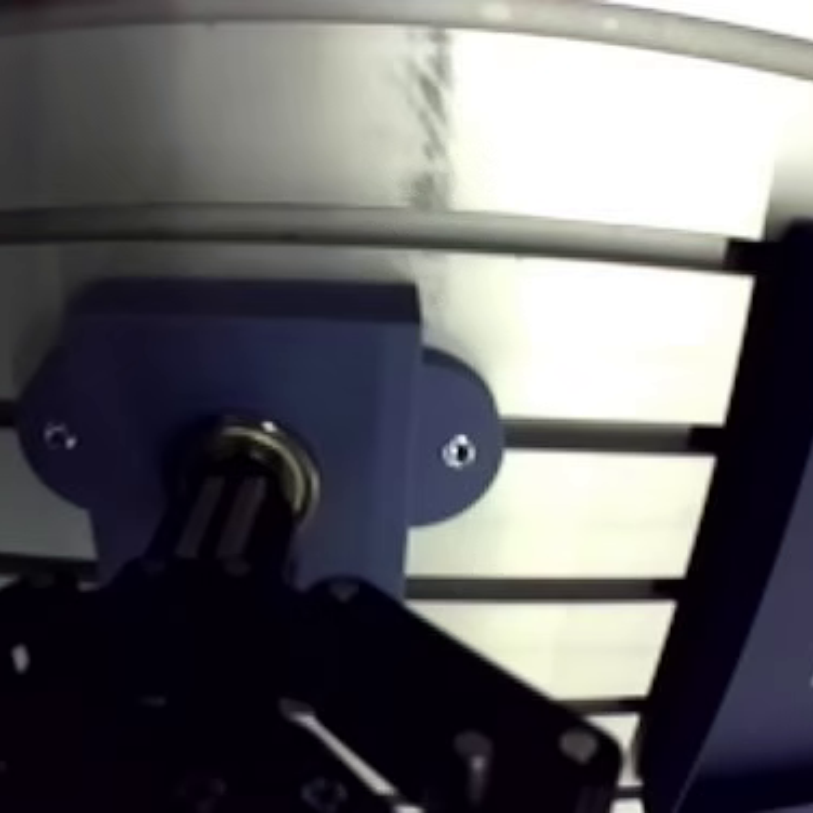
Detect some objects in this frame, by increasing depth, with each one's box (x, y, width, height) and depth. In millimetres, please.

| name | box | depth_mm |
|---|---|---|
| metal ring | [208, 417, 112, 106] | 173 |
| blue mounting block | [17, 279, 487, 316] | 175 |

